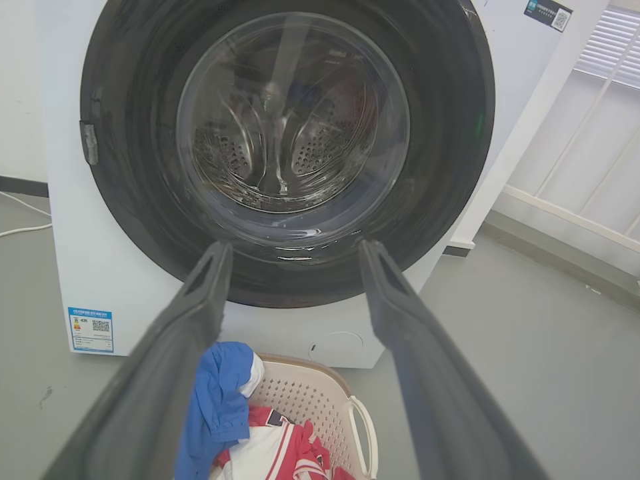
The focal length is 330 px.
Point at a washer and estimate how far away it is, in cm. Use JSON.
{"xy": [268, 125], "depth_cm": 45.4}
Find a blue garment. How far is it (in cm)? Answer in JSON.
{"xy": [218, 412], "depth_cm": 47.6}
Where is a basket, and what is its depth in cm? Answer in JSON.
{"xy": [304, 389], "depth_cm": 56.5}
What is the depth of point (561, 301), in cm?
127.6
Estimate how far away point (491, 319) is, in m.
1.055
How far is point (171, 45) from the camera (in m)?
0.340
